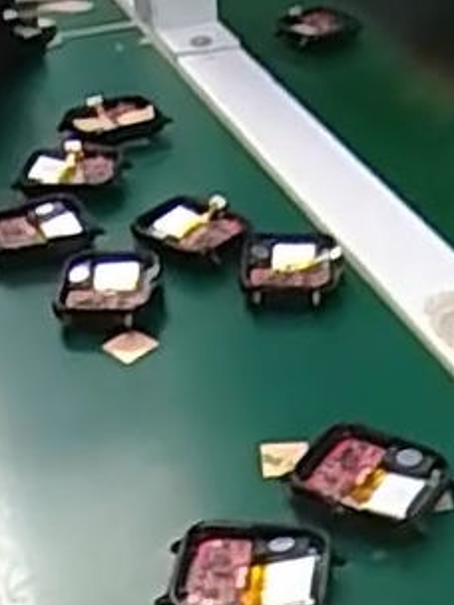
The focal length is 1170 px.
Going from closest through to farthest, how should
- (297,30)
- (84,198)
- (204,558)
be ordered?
(204,558)
(84,198)
(297,30)

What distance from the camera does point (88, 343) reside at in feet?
1.409

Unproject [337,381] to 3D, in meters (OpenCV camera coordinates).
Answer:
(0.041, 0.029, 0.429)

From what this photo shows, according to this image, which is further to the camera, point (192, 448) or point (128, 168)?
point (128, 168)

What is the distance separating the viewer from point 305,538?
0.325 meters

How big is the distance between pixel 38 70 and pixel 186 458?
275 mm

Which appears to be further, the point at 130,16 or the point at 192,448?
the point at 130,16

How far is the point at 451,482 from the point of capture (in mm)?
344

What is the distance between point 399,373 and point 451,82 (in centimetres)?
125.2

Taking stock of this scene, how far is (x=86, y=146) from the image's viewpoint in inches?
21.32

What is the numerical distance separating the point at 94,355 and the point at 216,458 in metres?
0.062

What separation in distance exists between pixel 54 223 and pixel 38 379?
0.243 ft

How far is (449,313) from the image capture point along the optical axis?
434 mm

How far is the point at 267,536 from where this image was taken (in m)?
0.327

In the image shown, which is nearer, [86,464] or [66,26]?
[86,464]

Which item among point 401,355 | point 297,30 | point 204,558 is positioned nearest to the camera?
point 204,558

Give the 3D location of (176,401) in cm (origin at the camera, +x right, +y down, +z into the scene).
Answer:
(-1.9, 3.7, 43.8)

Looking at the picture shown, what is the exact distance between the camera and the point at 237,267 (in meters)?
0.457

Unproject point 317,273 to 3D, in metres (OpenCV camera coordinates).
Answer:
(0.035, -0.011, 0.447)

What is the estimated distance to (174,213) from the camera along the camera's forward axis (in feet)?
1.600

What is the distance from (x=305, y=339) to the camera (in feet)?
1.429

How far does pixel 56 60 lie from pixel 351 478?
0.384 metres
